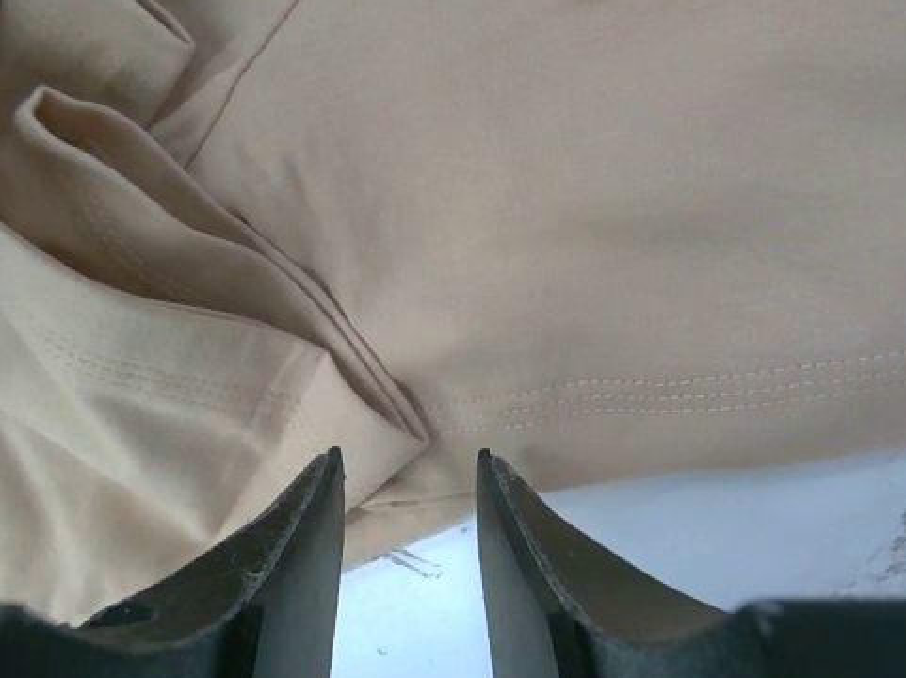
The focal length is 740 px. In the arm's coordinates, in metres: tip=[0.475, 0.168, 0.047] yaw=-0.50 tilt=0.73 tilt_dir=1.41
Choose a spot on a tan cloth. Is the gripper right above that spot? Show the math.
Tan cloth: at (198, 204)
Where the gripper would land: (434, 450)
Gap right in the picture ~ -0.052 m
Gap up in the picture ~ 0.055 m
Picture right, in the arm's axes = (cos(yaw), sin(yaw)) = (cos(-0.50), sin(-0.50)) = (0.878, -0.479)
Picture up, in the arm's axes = (-sin(yaw), cos(yaw)) = (0.479, 0.878)
Move = gap right * picture right + gap up * picture up = -0.052 * (0.878, -0.479) + 0.055 * (0.479, 0.878) = (-0.019, 0.073) m
New position = tip + move = (0.475, 0.168) + (-0.019, 0.073) = (0.456, 0.241) m
Distance to move = sqrt((-0.019)**2 + 0.073**2) = 0.075 m
Lined up (within 0.02 m)? 0.075 >= 0.02, so no
